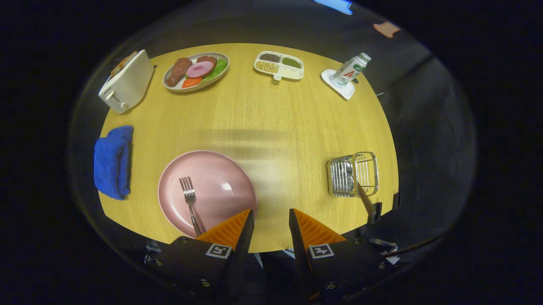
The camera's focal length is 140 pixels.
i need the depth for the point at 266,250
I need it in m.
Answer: 0.232 metres
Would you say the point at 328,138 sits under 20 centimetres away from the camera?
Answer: no
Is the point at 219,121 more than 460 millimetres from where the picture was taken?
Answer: no
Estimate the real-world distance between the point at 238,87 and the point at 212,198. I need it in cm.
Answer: 31.7 centimetres
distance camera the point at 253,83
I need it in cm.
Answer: 33.0 centimetres
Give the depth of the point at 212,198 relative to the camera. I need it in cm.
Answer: 23.4 centimetres
